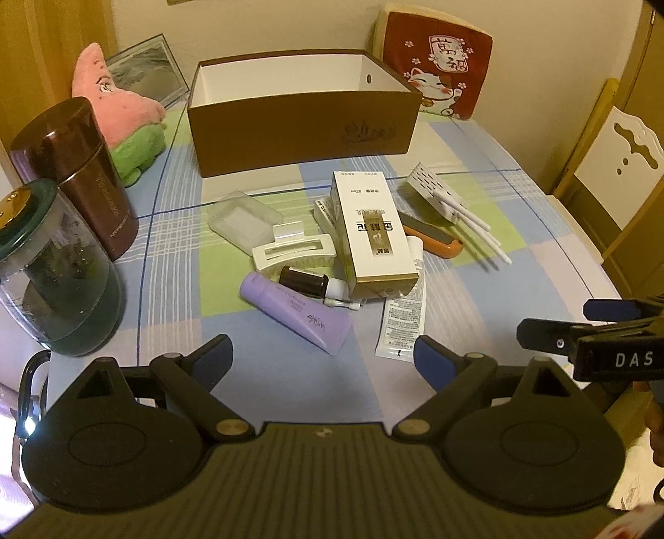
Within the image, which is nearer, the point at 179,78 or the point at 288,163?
the point at 288,163

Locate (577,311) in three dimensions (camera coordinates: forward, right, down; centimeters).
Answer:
(31.5, 34.9, 6.7)

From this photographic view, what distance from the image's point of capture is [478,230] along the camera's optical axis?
346mm

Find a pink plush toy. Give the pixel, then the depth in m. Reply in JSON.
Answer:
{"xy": [120, 108], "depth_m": 0.329}

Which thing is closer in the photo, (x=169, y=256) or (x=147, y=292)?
(x=147, y=292)

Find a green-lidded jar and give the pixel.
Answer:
[54,270]

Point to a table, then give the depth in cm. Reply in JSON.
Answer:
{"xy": [477, 299], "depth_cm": 32.4}

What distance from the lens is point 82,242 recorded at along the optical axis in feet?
0.672

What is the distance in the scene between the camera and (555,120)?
1007 millimetres

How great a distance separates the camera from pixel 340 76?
1.877 feet

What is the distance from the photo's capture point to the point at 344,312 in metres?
0.307

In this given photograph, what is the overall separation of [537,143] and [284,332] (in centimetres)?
146.1

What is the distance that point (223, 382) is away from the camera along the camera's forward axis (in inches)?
9.99

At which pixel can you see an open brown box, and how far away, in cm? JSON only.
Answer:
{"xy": [299, 137], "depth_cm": 41.7}

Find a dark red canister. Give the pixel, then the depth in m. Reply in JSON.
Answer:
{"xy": [83, 174], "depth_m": 0.233}

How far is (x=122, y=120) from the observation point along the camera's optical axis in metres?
0.332

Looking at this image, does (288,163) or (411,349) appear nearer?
(411,349)

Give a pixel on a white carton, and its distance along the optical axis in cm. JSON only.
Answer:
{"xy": [374, 236], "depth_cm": 28.6}

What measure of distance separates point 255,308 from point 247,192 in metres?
0.183

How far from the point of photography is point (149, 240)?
0.350 m

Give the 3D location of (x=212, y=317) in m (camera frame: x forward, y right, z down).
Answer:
(0.294, -0.112, 0.055)

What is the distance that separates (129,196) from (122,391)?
433 mm

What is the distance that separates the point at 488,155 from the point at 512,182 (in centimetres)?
8.2
